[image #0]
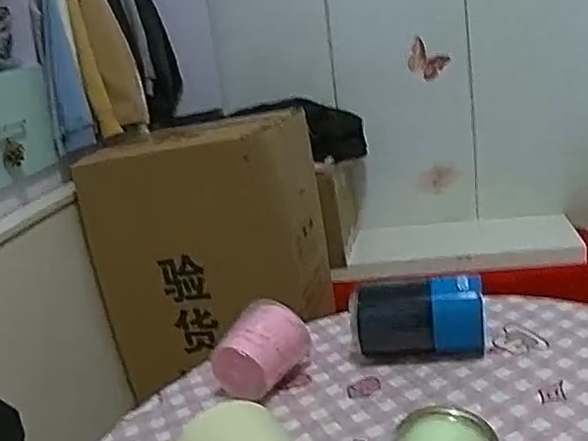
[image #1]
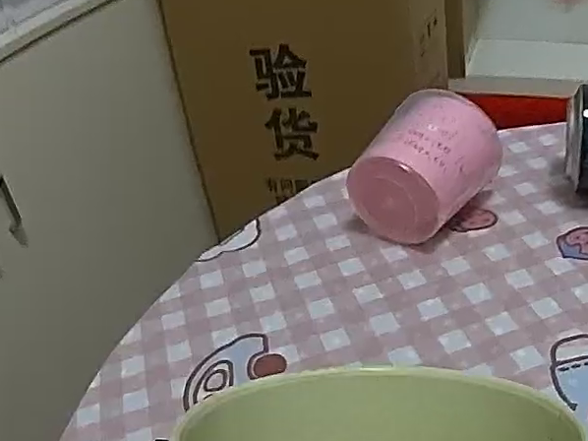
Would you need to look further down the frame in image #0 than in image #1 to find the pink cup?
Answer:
Yes
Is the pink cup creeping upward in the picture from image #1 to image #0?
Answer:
No
